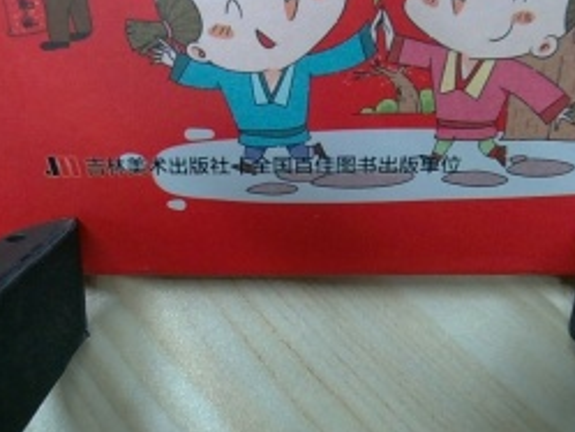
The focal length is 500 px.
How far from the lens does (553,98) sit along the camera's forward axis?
0.07 meters

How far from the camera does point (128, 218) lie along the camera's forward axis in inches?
3.13

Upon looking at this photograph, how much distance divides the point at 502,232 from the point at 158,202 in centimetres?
5.4

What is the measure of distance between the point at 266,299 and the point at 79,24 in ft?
0.19

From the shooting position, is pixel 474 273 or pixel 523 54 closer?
pixel 523 54

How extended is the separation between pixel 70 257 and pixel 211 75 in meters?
0.04

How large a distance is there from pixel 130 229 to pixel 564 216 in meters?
0.07

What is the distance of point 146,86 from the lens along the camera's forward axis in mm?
70

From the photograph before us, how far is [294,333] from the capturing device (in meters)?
0.09

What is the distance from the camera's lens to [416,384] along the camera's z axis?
0.09m

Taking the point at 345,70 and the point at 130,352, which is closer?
the point at 345,70

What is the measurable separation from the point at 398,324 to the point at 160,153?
0.05 m

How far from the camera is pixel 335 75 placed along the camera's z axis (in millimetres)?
69

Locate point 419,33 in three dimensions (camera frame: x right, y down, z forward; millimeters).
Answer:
(18, -25, 67)

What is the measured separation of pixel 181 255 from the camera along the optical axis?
0.271 feet

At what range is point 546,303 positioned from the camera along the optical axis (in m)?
0.10

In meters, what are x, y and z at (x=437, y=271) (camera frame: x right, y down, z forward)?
(0.025, 0.009, 0.084)

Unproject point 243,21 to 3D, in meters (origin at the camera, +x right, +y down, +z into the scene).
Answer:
(-0.006, -0.026, 0.066)

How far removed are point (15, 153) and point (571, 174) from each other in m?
0.08

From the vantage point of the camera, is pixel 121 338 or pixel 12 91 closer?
pixel 12 91

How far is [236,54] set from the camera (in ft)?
0.22
